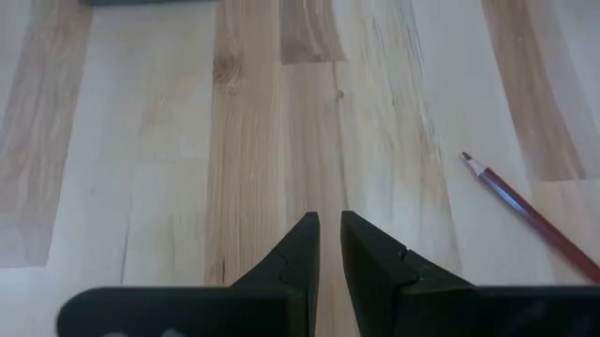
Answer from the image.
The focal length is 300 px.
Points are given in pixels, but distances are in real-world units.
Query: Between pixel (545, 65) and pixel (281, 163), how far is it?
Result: About 171 millimeters.
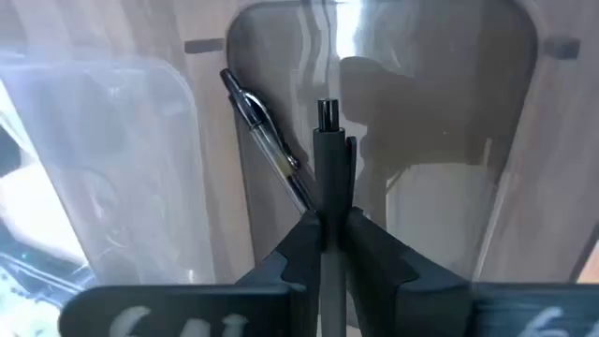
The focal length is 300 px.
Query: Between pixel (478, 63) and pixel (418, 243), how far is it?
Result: About 84 millimeters.
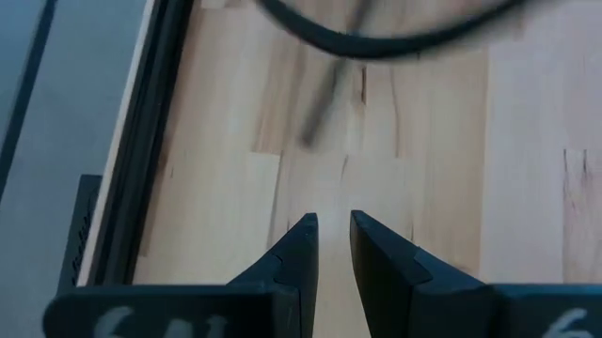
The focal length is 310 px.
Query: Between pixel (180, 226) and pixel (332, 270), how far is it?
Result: About 109 millimeters.
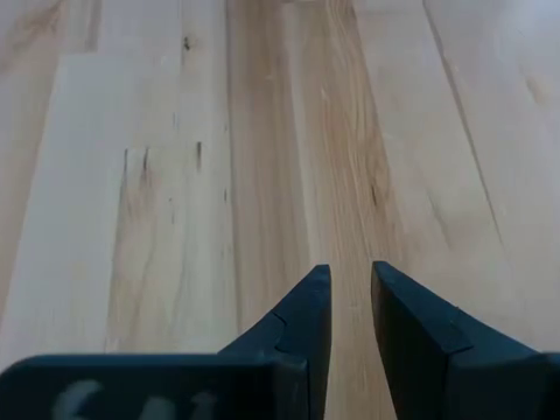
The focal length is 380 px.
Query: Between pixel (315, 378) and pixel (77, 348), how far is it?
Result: About 133 millimeters.
